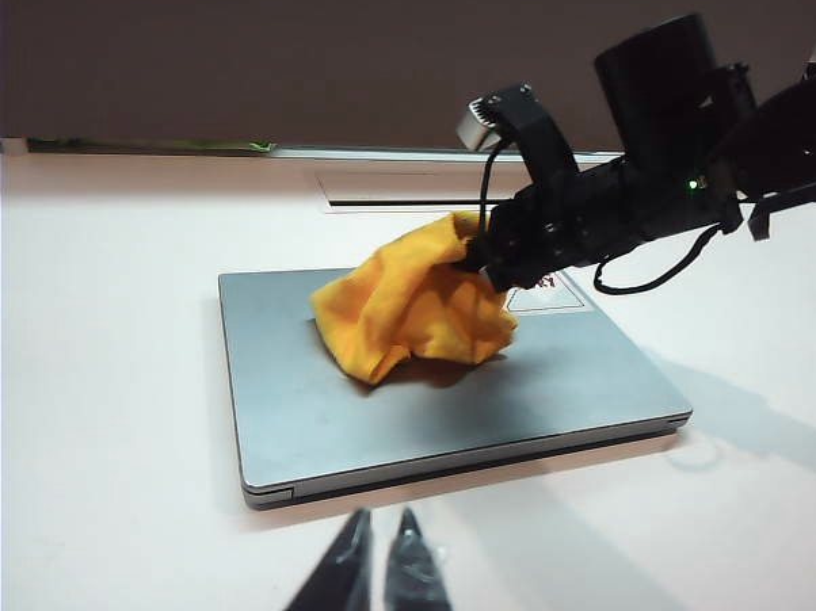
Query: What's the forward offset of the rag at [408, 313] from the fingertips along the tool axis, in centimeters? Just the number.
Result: 30.6
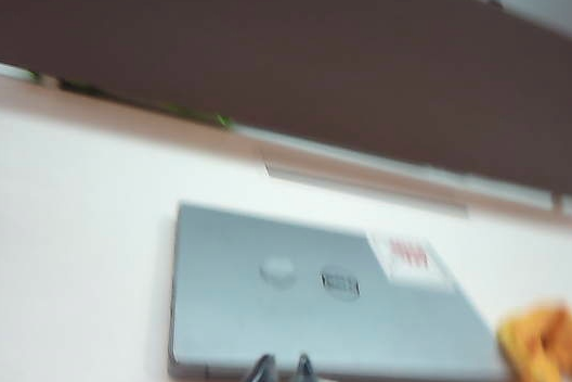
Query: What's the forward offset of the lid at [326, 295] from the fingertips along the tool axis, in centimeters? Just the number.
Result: 29.0
